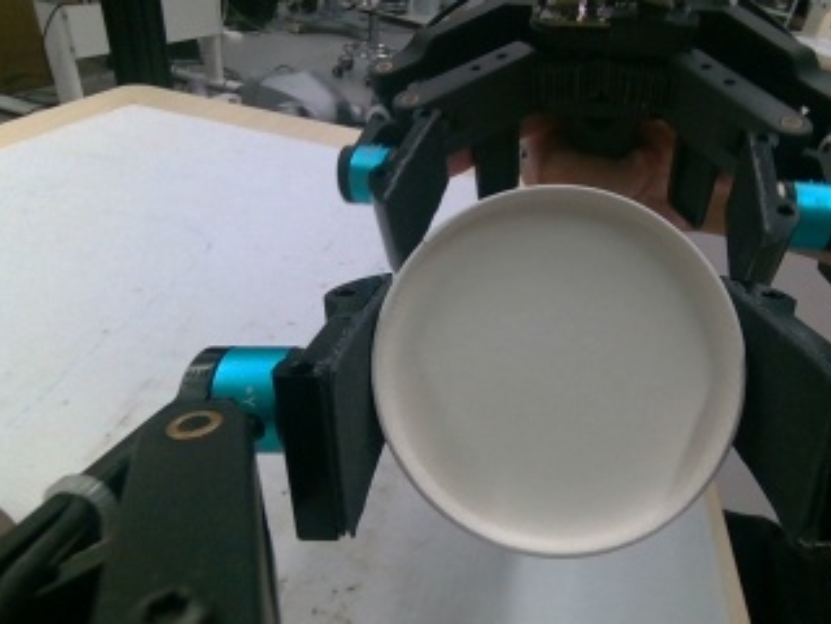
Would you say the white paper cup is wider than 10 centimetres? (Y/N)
N
